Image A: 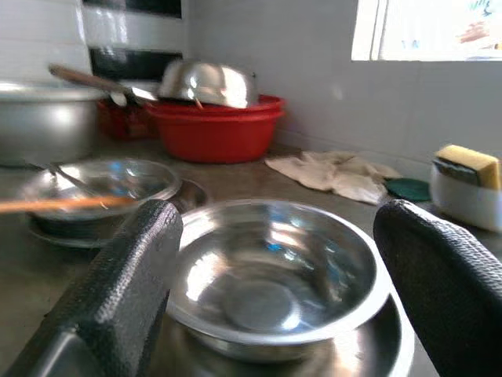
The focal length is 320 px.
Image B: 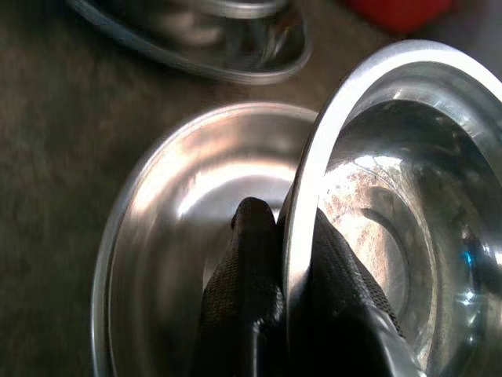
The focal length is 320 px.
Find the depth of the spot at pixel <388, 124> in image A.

0.550 meters

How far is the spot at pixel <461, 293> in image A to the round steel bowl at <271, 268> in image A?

0.209 meters

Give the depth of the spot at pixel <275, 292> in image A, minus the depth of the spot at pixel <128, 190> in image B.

0.125 meters

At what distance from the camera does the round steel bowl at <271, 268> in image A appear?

0.265 meters

